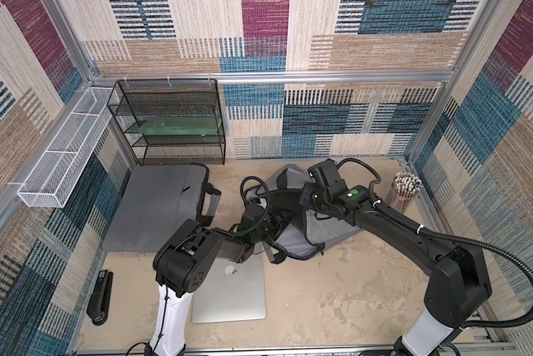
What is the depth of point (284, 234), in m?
0.98
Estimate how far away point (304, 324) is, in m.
0.82
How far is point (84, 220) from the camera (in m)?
0.93
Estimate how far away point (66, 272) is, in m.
0.84
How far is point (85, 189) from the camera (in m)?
0.93
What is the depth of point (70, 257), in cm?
85.8
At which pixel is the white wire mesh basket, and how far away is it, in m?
(50, 183), 0.716 m
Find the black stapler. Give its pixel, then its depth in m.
(97, 308), 0.803 m
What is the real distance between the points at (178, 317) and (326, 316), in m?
0.45
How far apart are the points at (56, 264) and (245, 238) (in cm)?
52.6
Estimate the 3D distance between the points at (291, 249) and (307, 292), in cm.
13.6
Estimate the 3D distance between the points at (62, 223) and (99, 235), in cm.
19.6
